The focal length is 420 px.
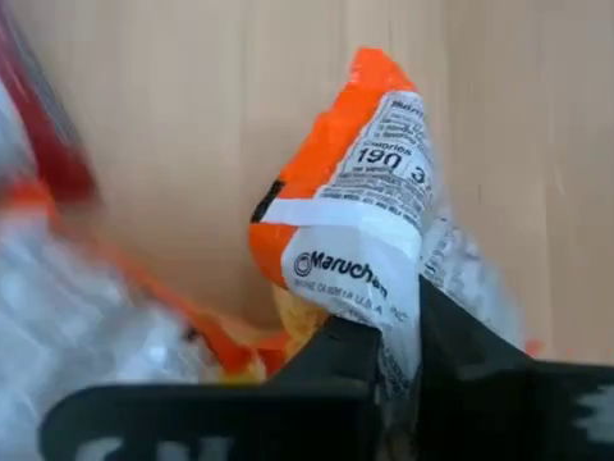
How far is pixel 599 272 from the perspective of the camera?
177 millimetres

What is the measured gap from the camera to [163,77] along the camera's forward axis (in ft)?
0.539

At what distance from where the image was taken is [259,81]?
0.169 meters

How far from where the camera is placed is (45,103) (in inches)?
5.81

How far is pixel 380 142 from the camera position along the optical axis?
0.332ft

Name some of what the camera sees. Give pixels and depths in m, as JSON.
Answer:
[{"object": "orange Maruchan packet", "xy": [361, 219], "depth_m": 0.089}]

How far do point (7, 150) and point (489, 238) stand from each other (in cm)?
17.7

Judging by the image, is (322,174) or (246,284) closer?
(322,174)

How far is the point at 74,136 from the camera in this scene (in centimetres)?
15.8

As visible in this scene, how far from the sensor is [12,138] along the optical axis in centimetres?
13.7

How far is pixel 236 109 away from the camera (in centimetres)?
16.6

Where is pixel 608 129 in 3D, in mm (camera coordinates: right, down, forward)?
(145, -48, 186)

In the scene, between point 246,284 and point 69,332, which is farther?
point 246,284

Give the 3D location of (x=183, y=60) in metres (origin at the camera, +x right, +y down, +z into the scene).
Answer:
(-0.047, -0.066, 0.166)

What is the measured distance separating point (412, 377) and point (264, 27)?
0.150 metres

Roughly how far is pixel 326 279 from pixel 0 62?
128 millimetres

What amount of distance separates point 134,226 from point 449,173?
127 millimetres

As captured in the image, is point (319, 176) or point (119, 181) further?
point (119, 181)
